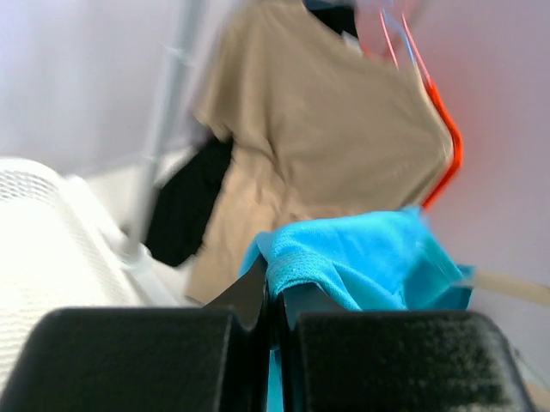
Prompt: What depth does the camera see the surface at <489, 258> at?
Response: About 70.3 cm.

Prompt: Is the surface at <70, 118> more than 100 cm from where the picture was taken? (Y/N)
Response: N.

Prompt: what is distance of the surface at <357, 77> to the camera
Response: About 50.6 cm.

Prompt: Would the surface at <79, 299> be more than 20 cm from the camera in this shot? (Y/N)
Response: Y.

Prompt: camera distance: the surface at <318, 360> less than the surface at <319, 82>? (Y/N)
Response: Y.

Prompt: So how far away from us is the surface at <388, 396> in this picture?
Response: About 2.9 cm.

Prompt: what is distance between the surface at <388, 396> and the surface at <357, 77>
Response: About 53.5 cm.

